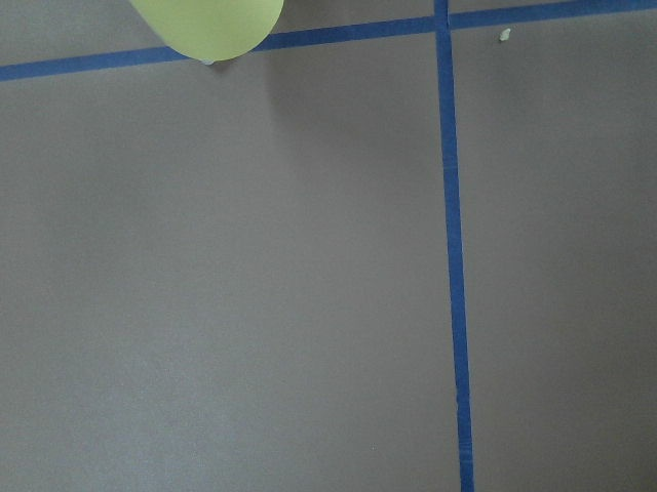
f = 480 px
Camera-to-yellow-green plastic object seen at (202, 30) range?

roughly 8.3 inches

